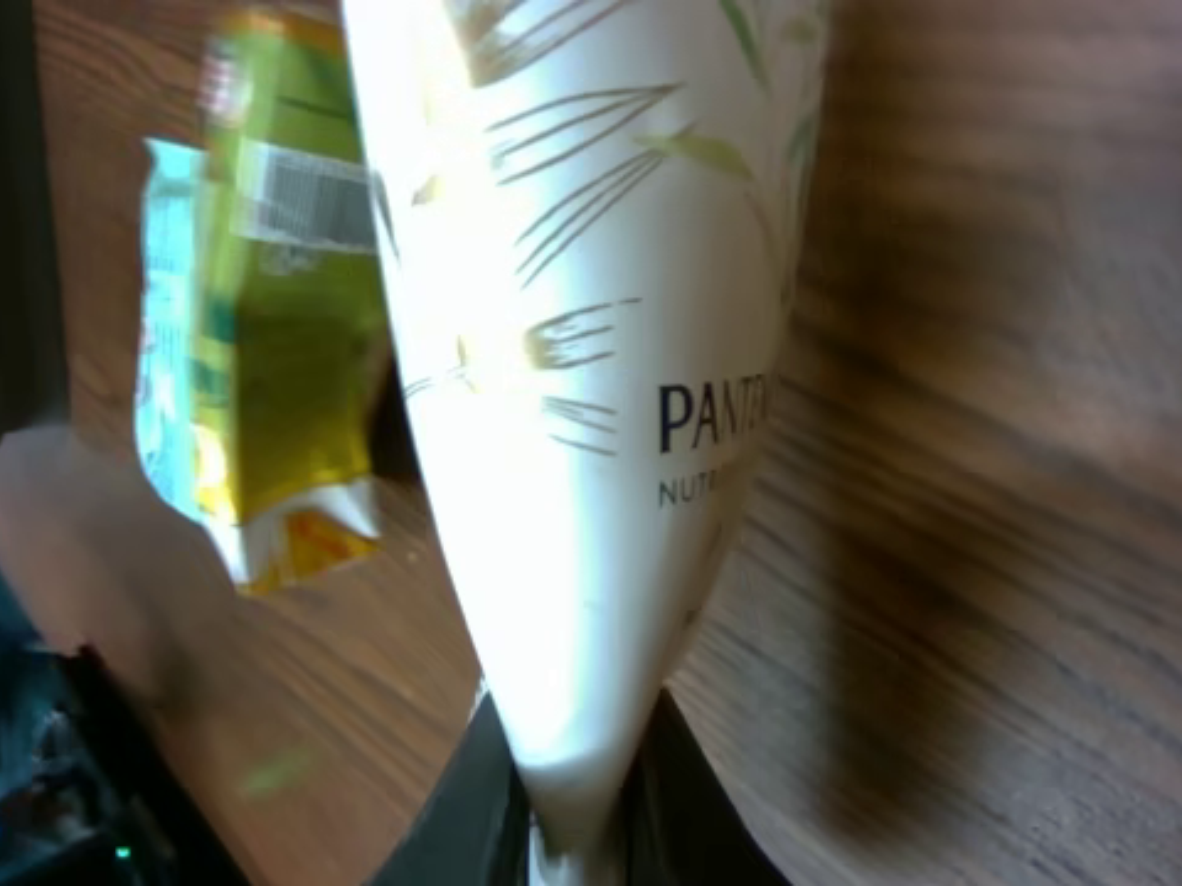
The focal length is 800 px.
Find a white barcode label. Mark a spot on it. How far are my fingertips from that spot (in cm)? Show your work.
Where the fingertips would meet: at (574, 732), depth ≈ 9.5 cm
White barcode label: at (306, 193), depth ≈ 16.4 cm
Forward = object depth - fingertip depth = 16.4 - 9.5 = 6.9 cm
Right of the fingertips ≈ -5.5 cm
Down from the fingertips ≈ -8.6 cm
Total distance = √(forward² + right² + down²) = √(6.9² + (-5.5)² + (-8.6)²) = 12.3 cm
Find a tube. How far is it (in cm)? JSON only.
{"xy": [592, 126], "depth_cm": 6.5}
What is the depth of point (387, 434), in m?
0.239
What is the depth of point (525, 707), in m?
0.072
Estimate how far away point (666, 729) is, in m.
0.079
